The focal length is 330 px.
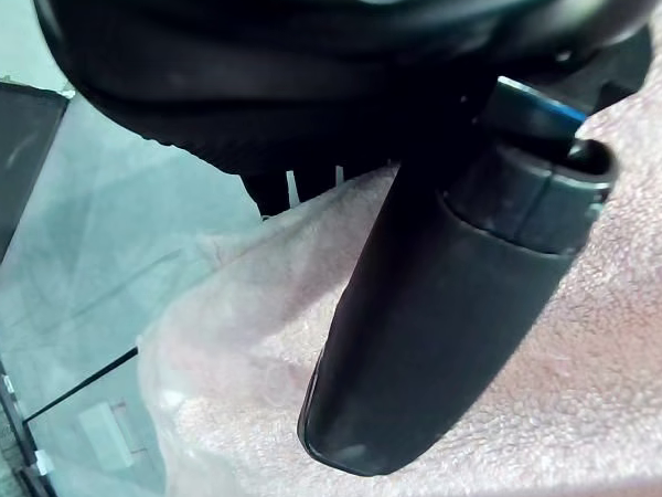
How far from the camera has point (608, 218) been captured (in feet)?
0.26

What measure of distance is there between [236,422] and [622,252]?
0.17 meters

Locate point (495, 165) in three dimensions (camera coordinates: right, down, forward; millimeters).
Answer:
(24, -12, 48)

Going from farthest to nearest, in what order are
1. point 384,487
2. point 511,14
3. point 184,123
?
point 384,487 → point 184,123 → point 511,14

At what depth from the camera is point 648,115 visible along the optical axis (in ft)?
0.26

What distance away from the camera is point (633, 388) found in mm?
78

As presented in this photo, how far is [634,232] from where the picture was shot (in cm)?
7.6

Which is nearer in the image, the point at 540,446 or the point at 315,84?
the point at 315,84

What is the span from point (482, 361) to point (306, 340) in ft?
0.25

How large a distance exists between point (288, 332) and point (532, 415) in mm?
85

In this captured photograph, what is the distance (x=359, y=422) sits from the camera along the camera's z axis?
0.07 m

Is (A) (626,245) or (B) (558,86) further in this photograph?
(A) (626,245)

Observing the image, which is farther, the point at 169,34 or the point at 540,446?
the point at 540,446

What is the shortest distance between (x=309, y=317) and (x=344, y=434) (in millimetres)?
50

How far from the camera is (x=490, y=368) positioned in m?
0.06

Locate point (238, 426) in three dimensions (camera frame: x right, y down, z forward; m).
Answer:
(-0.046, 0.088, 0.166)

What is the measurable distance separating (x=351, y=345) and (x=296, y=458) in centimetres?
10.8

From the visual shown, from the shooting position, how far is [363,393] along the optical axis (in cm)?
7.2

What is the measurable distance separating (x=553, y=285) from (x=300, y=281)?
0.270 feet

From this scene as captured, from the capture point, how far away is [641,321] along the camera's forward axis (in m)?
0.08

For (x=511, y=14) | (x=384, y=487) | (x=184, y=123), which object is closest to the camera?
(x=511, y=14)

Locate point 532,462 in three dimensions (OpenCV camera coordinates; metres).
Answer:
(0.057, 0.060, 0.090)

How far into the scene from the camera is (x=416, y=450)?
0.08 metres
